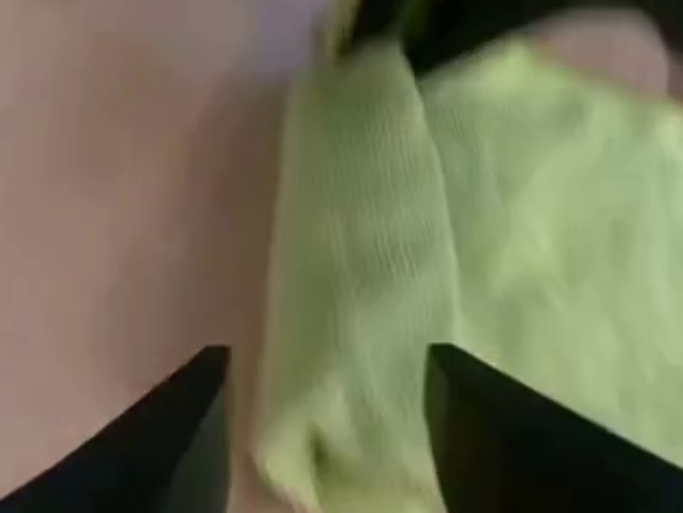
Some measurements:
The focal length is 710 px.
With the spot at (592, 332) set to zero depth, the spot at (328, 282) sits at -4 cm.
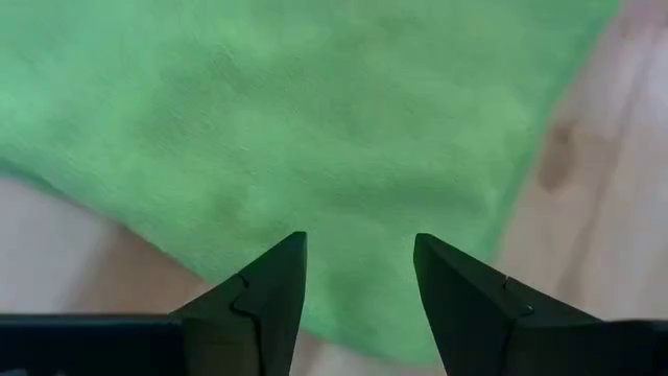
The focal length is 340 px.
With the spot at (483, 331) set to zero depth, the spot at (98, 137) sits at 4 cm.
